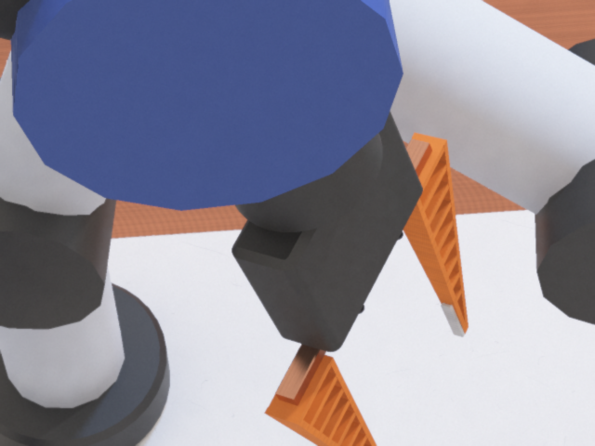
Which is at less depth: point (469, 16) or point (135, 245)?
Point (469, 16)
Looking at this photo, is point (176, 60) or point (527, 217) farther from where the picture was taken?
Point (527, 217)
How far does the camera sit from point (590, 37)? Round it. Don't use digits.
One hundred twenty-four centimetres
